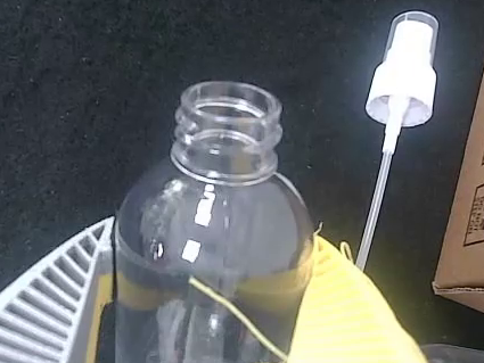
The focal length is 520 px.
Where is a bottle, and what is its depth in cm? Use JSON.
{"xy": [212, 216], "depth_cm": 10.1}
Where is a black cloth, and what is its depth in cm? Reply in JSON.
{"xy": [22, 36], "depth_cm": 20.8}
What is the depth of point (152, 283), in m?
0.104
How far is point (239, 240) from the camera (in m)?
0.100
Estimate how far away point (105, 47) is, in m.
0.208
